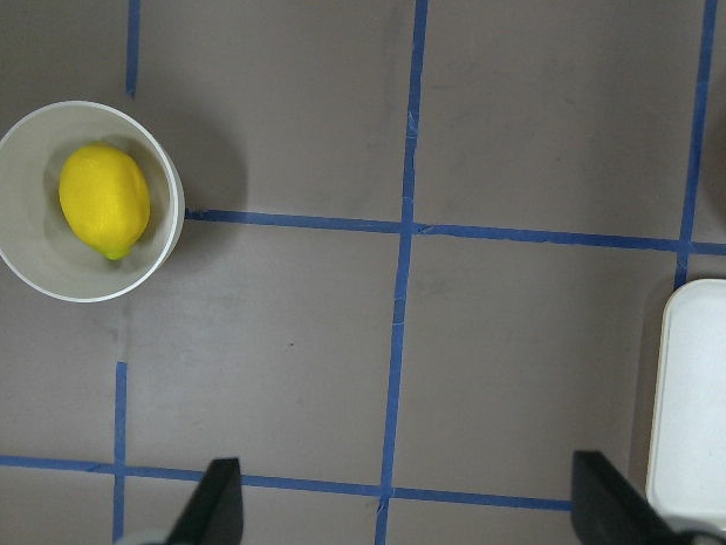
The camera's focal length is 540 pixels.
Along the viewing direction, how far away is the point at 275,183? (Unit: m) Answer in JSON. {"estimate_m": 0.474}
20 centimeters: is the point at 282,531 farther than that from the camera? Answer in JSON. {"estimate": true}
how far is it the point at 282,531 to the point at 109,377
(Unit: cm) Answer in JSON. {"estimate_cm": 21.3}
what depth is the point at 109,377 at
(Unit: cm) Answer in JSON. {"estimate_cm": 49.7}
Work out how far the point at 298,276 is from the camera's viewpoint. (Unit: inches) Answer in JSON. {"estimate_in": 18.9}
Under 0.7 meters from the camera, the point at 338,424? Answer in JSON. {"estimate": true}
